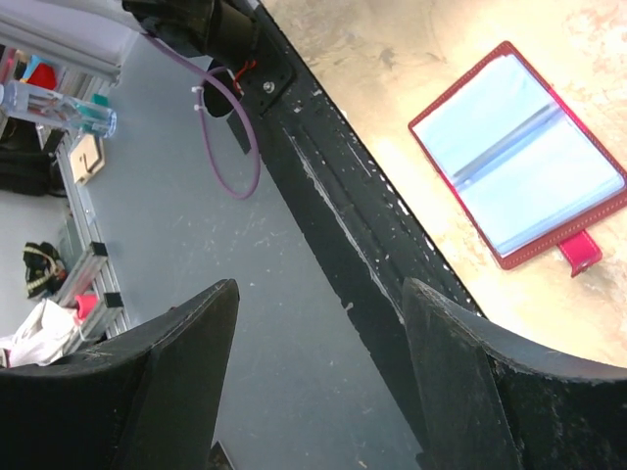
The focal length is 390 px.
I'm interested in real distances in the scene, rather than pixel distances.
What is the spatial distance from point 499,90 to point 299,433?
1.281 ft

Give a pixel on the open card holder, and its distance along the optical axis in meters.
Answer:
(519, 172), 0.296 meters

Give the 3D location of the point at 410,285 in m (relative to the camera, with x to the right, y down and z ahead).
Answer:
(0.032, 0.016, 0.137)

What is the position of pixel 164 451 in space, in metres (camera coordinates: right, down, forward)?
(-0.034, 0.046, 0.082)

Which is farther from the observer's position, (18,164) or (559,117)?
(18,164)

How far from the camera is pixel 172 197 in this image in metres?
0.582

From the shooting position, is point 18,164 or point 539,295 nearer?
point 539,295

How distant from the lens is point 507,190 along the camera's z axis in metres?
0.299

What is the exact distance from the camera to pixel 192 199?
552 millimetres

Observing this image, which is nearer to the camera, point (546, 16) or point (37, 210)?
point (546, 16)

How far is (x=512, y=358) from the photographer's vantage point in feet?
0.235

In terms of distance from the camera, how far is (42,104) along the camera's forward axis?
60.8cm

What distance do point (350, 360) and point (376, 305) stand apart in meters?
0.065

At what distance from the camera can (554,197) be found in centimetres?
27.9

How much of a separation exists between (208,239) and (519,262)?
0.386m

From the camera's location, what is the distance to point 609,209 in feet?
0.865

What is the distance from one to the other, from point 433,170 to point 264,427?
1.137 ft

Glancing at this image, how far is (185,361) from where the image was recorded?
0.308 feet
